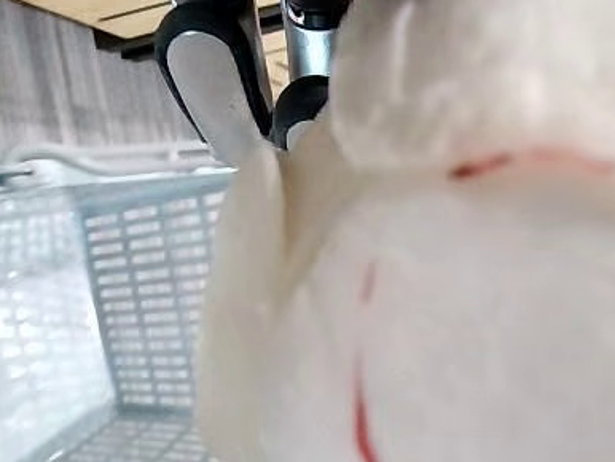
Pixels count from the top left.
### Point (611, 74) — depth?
5.3 cm

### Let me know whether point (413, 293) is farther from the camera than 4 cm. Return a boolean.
true

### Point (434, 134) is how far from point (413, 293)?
2.2 cm

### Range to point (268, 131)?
10.9 cm

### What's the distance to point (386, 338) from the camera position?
6.3 cm

